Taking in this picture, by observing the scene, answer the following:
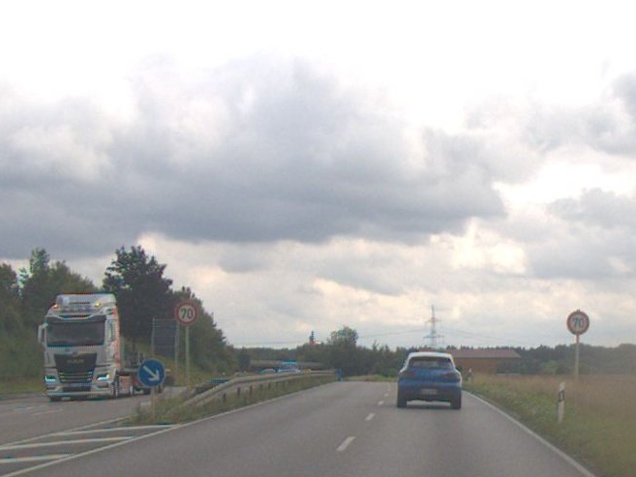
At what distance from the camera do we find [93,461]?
22709mm

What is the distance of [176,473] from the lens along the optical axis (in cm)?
1996

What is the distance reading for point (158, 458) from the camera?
914 inches

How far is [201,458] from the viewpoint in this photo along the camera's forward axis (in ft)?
76.1

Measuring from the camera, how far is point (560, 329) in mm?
41120

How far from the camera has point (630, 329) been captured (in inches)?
1604

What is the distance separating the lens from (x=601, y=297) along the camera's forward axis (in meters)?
40.8

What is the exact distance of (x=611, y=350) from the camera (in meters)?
40.6

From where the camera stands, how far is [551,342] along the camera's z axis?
135 feet
